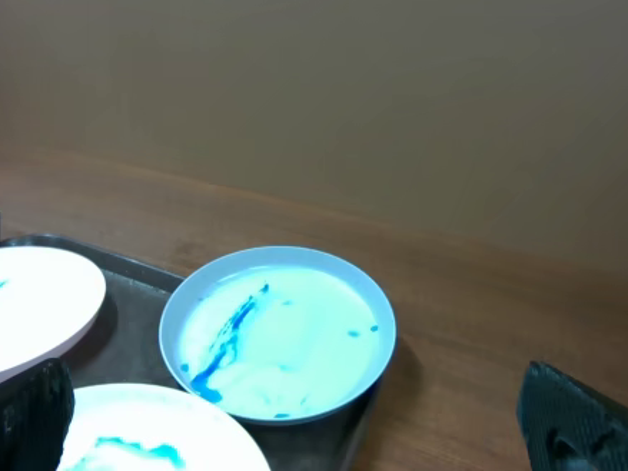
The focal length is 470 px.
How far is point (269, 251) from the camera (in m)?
0.44
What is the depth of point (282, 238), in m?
0.57
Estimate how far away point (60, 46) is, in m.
0.73
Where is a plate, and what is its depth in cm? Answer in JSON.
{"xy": [279, 321], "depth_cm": 38.7}
